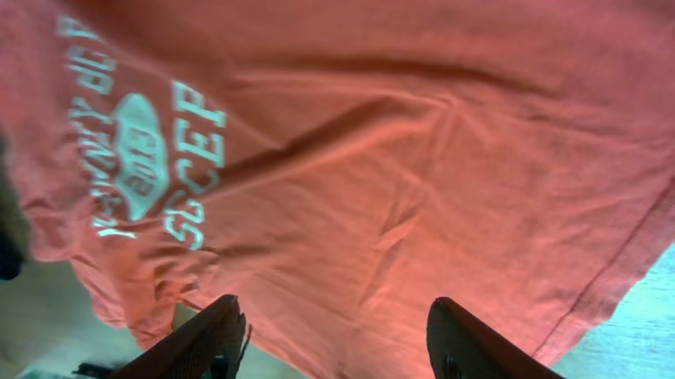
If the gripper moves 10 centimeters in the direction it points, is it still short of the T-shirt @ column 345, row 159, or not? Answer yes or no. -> yes
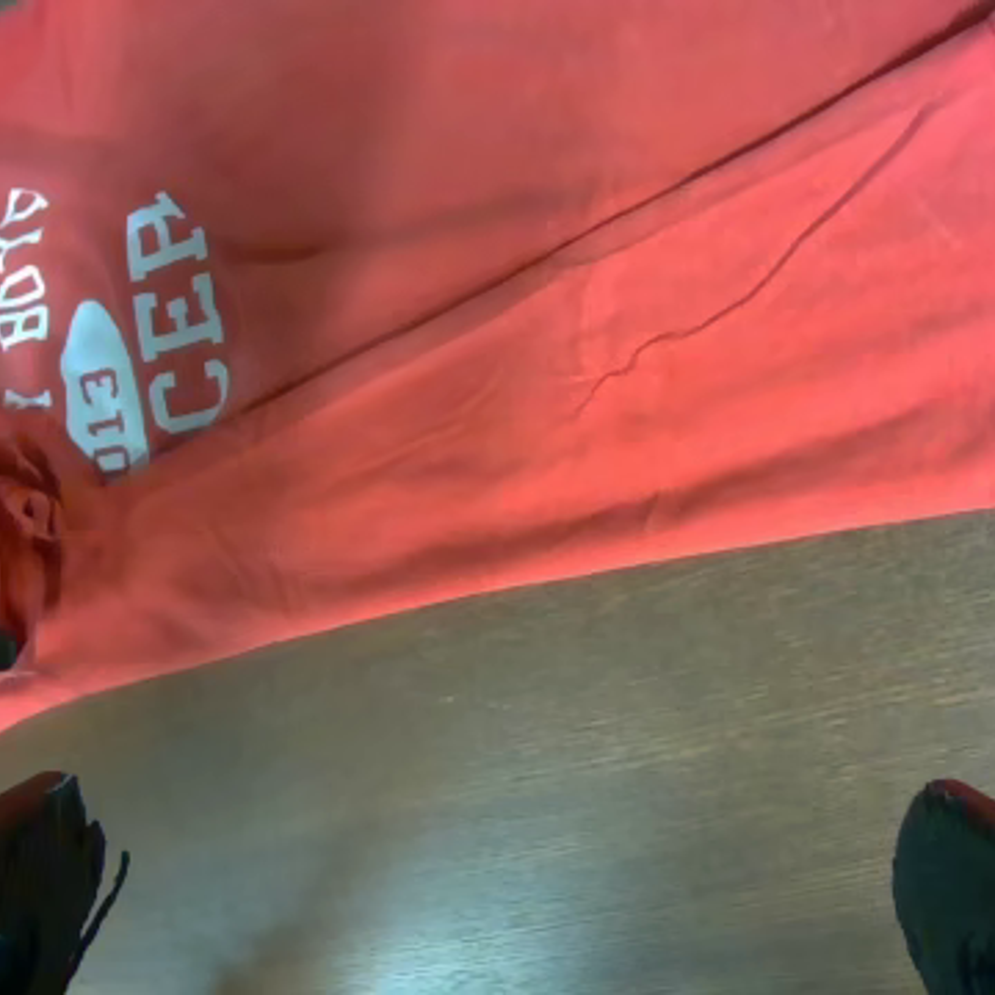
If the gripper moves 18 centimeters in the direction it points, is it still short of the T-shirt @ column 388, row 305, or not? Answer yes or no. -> yes
